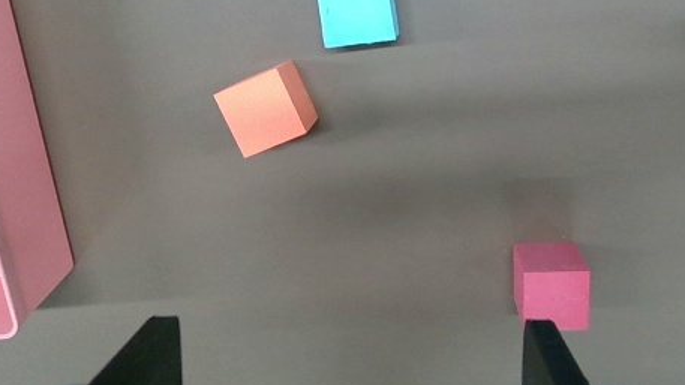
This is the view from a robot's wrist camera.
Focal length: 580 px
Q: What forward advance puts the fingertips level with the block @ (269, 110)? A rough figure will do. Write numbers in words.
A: thirty-two centimetres
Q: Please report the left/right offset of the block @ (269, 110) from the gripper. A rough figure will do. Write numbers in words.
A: nine centimetres left
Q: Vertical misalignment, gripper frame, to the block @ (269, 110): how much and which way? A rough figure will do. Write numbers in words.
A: four centimetres up
